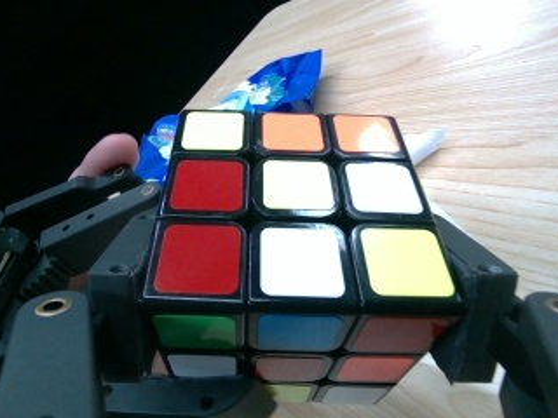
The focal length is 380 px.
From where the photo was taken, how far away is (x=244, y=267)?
0.230ft

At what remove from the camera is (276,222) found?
0.077m

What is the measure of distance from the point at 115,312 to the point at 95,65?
1.166 meters

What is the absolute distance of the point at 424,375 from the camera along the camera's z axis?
15.3cm

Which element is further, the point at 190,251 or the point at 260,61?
the point at 260,61

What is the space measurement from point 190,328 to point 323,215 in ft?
0.113

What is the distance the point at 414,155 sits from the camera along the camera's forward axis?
9.16 inches

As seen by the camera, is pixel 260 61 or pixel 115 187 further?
pixel 260 61

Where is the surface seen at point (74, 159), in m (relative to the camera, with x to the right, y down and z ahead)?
(-0.581, -0.141, 1.031)

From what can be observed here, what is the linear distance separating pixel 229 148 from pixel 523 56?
0.758 ft

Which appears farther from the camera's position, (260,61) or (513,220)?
(260,61)

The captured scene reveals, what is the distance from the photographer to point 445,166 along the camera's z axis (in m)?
0.217

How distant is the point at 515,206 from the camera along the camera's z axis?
0.179 meters

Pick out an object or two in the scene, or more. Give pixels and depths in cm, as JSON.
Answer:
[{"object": "cube", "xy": [297, 185], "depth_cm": 8.4}]

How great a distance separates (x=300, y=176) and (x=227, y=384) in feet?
0.155

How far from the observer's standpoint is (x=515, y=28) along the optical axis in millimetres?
261

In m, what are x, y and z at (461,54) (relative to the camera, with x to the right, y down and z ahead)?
(0.127, -0.109, 0.274)

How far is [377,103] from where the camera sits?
0.959 ft
